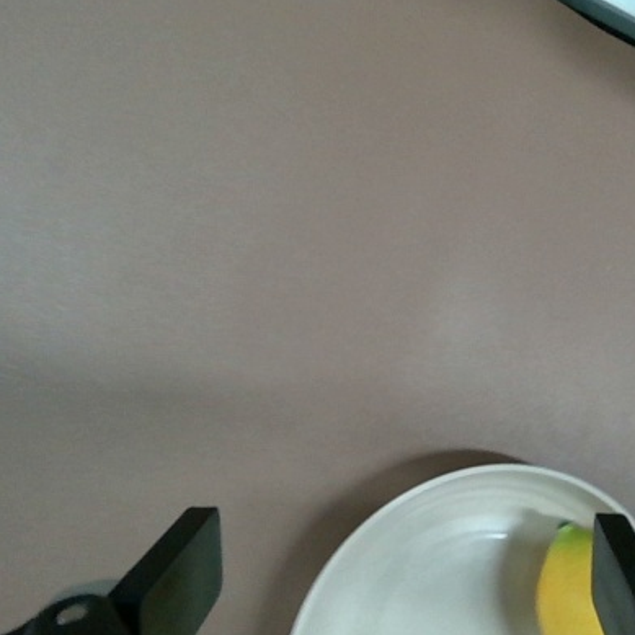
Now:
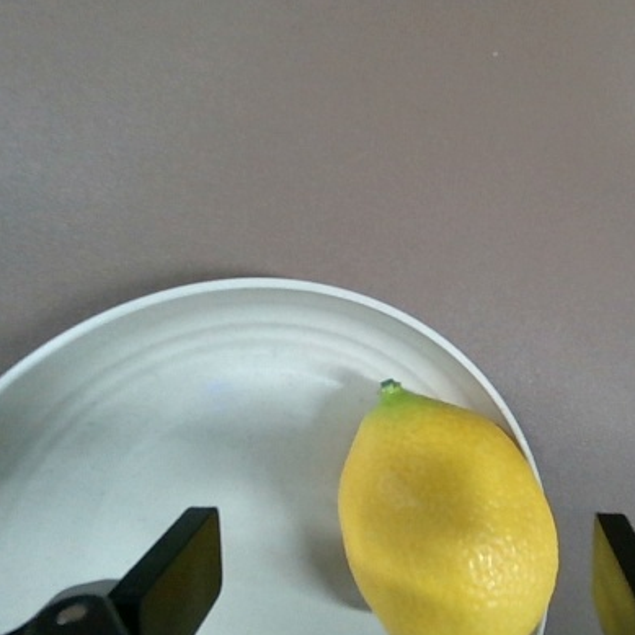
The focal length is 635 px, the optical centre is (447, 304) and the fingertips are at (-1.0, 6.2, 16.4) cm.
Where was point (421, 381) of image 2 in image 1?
[580, 513]
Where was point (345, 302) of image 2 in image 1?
[529, 470]
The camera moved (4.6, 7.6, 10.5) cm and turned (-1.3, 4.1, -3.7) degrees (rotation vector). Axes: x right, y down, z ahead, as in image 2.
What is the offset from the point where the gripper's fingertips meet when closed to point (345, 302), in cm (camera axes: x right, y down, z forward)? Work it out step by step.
Match in image 1: (529, 470)
Lens distortion: small
Corrected for the turn = (529, 470) rotated by (1.3, -4.1, 3.7) degrees = (473, 457)
Disparity in y = 457 - 302 = 155 px
Pixels from centre = 457 - 304 = 153 px
Depth = (focal length * move down - pixels from centre * move ahead) / disparity = (635 * 7.6 - 153 * 10.5) / 155 = (4826 - 1606.5) / 155 = 3219.5 / 155 = 20.8 cm
Right of the camera = (x - centre x) * depth / focal length = (345 - 447) * 20.8 / 635 = -3.3 cm
Down from the camera = (y - centre y) * depth / focal length = (302 - 304) * 20.8 / 635 = -0.1 cm
From the fingertips = (right, down, depth) - fingertips = (-3.3, -0.1, 20.8) - (-1.0, 6.2, 16.4) = (-2.3, -6.3, 4.4) cm
If I closed now, would that point be between the fingertips? no
